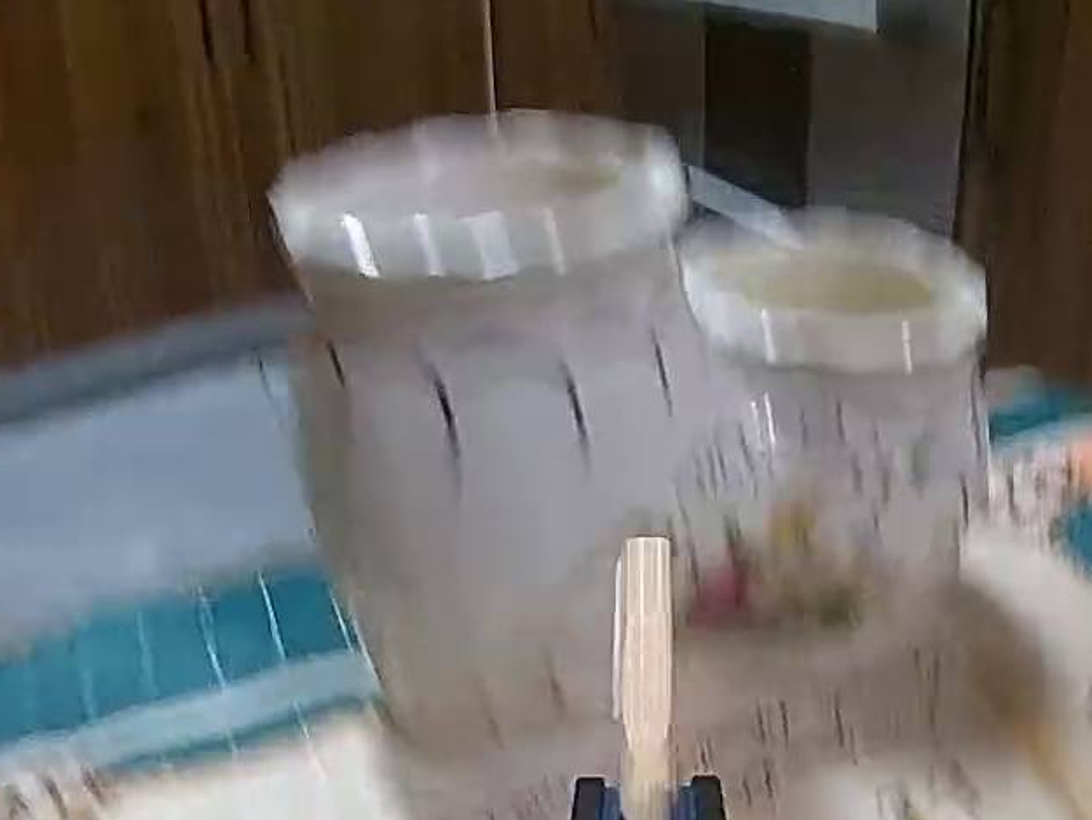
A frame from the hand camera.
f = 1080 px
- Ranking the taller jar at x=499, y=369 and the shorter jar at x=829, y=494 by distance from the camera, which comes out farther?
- Farther: the shorter jar
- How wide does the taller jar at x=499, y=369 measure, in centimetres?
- 8.2 cm or so.
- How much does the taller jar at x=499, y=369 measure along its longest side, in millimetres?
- 143 mm or so.
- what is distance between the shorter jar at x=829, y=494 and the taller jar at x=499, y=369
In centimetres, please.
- Approximately 8.6 cm.
